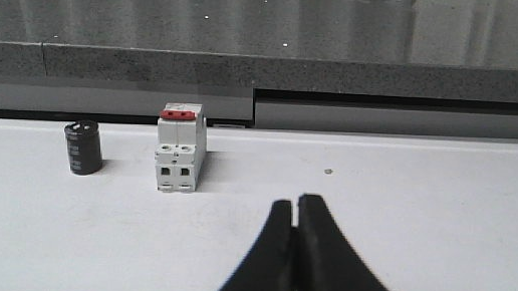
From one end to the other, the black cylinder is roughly 5.3 cm.
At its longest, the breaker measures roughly 8.3 cm.
